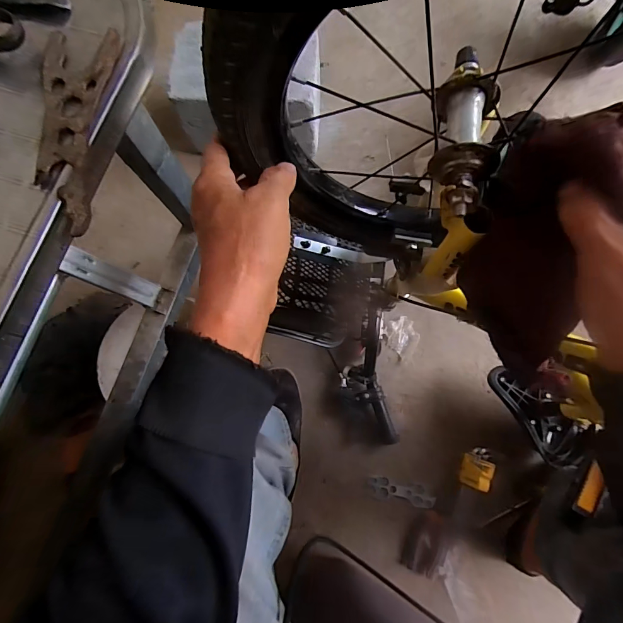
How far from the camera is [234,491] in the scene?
22.3cm

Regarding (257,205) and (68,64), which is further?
(68,64)

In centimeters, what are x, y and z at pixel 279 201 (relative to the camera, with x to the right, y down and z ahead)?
(-1.9, -6.7, 22.6)

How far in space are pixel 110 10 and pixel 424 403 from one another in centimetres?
72.0

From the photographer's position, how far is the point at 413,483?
0.702 m

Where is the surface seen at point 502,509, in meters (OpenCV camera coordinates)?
(0.346, 0.358, 0.673)

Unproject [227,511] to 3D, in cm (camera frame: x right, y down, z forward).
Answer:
(-4.8, 11.4, 21.3)

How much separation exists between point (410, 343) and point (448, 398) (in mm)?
129

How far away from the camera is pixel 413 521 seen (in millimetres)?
695

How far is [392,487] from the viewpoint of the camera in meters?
0.698

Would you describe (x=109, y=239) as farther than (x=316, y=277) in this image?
Yes

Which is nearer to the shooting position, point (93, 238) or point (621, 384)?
point (621, 384)

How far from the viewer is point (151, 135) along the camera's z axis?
0.317 metres

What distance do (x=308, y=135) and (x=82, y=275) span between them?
551 mm

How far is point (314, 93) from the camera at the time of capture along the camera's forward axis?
67.9 cm

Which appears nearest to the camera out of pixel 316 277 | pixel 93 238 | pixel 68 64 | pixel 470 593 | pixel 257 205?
pixel 257 205

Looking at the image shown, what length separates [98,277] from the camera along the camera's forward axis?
37.3cm

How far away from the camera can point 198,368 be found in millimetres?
206

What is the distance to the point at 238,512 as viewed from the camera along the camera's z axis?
0.749 ft

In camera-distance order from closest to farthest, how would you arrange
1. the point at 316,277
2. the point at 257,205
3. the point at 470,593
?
1. the point at 257,205
2. the point at 316,277
3. the point at 470,593

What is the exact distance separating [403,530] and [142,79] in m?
0.772

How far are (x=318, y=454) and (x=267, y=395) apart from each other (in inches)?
20.19

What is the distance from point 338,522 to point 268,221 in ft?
2.166
